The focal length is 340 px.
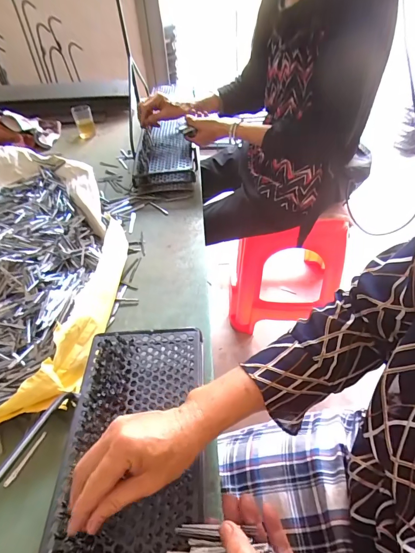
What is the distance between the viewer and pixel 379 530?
0.31 metres

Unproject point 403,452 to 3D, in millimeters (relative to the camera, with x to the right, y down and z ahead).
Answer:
(158, 142, 276)

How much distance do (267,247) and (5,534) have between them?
0.84 meters

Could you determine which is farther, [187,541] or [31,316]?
[31,316]

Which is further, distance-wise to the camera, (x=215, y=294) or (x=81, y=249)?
(x=215, y=294)

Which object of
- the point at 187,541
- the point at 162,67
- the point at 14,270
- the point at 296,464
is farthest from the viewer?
the point at 162,67

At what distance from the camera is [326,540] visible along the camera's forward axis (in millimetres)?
371

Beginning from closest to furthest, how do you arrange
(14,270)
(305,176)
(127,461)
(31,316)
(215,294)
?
(127,461) < (31,316) < (14,270) < (305,176) < (215,294)

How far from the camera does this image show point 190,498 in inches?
13.03

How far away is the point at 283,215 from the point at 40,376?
0.69m

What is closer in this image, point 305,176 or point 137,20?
point 305,176

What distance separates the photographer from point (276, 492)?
41.4 centimetres

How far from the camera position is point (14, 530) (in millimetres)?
378

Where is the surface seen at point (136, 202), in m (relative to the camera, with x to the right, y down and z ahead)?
(-0.174, -0.183, 0.848)

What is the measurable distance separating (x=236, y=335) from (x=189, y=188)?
2.044 feet

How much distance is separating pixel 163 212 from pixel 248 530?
25.68 inches

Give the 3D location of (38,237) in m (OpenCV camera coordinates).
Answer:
(-0.352, -0.081, 0.712)

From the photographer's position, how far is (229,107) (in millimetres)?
1199

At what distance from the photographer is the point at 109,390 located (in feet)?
1.33

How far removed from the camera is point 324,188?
844mm

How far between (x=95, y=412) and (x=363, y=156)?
3.026ft

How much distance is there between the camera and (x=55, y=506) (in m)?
0.33

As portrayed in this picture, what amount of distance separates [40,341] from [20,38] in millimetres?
1788
